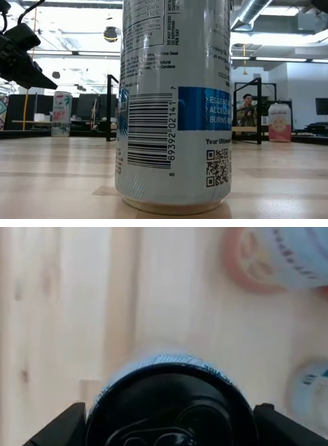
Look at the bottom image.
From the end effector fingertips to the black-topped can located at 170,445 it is 0.017 metres.
